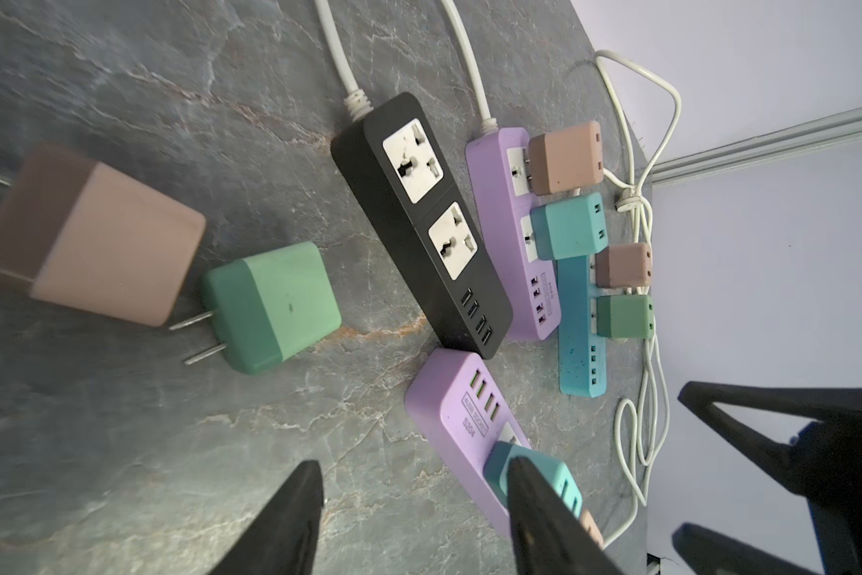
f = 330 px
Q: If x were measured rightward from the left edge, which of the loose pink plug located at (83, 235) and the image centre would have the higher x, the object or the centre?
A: the centre
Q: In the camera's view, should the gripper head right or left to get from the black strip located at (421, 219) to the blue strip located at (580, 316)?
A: right
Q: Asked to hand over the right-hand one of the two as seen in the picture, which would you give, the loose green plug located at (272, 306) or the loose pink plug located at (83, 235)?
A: the loose green plug
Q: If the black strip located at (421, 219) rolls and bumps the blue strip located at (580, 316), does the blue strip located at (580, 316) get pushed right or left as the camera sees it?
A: right
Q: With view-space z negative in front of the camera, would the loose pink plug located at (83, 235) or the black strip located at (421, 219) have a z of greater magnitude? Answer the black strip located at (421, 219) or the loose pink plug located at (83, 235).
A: the black strip
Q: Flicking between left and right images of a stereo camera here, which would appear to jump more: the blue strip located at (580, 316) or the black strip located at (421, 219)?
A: the black strip
